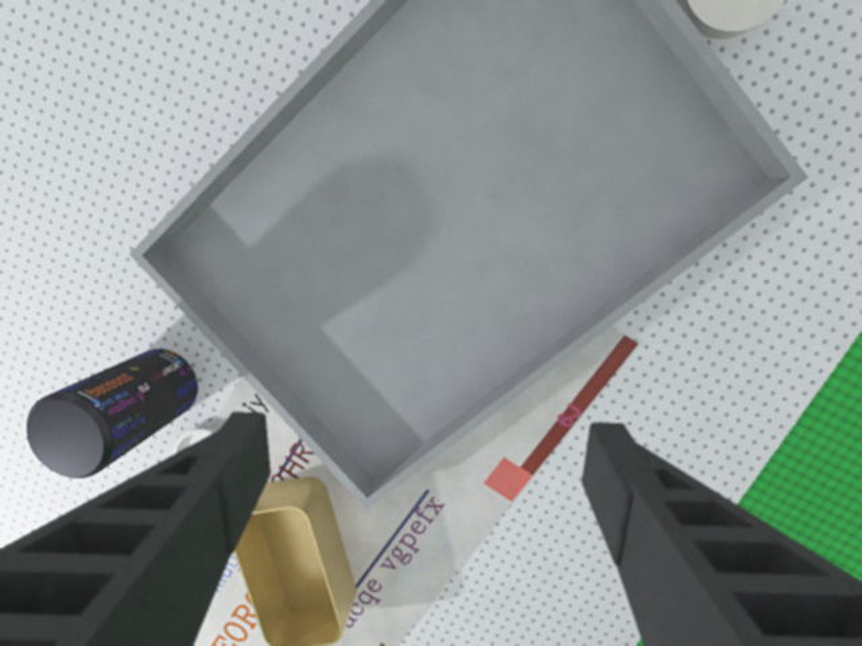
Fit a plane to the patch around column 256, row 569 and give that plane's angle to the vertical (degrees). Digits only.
0

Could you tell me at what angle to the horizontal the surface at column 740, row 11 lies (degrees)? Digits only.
0

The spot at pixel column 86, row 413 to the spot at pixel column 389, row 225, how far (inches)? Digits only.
10.0

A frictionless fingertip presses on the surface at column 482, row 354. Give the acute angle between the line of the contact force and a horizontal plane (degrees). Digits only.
90

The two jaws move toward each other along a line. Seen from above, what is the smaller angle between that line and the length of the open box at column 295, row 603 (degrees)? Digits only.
75

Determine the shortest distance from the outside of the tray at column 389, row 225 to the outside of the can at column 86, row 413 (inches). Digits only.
2.0

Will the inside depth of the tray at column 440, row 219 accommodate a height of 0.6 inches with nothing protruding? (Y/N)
Y.

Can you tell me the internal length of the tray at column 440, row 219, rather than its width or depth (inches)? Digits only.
15.6

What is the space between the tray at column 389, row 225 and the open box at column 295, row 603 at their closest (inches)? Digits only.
1.4

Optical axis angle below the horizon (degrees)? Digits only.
75

